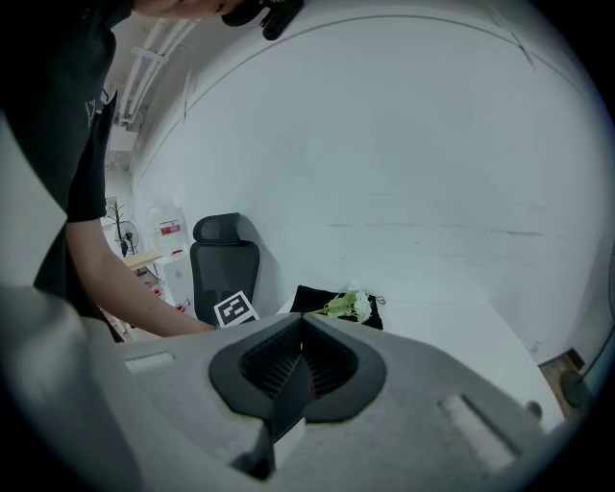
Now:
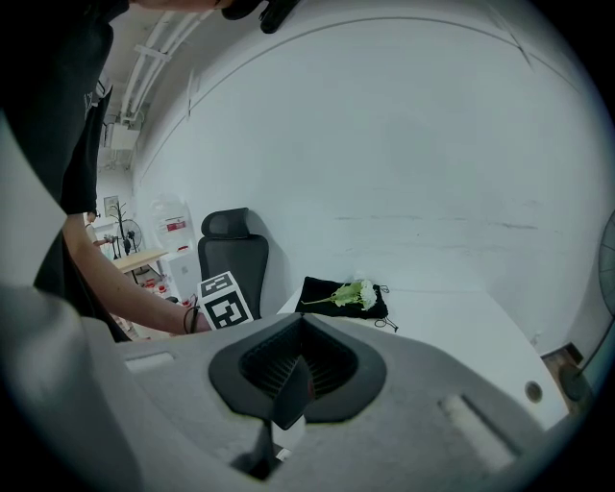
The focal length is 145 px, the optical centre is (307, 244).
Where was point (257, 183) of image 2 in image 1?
[249, 187]
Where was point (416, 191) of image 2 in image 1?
[415, 196]
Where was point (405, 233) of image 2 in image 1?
[403, 241]
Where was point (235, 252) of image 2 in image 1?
[226, 258]
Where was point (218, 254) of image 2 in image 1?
[210, 259]
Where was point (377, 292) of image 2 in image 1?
[372, 304]
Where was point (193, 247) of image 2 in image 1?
[187, 251]
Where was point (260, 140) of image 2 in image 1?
[254, 143]
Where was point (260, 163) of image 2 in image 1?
[253, 167]
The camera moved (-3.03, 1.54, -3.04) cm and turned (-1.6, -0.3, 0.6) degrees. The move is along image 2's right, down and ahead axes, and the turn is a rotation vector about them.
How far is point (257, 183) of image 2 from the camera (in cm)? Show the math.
Same point in image 1: (249, 187)
Lens distortion: small
With the camera's turn undone = (249, 187) rotated by (1.6, 0.3, -0.6) degrees = (249, 183)
Disparity in x = 249 - 257 = -8 px, too small to triangulate
Estimated depth: about 71.2 cm
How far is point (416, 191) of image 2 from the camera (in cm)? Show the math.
Same point in image 1: (415, 196)
Lens distortion: too large to triangulate
Estimated depth: about 44.4 cm
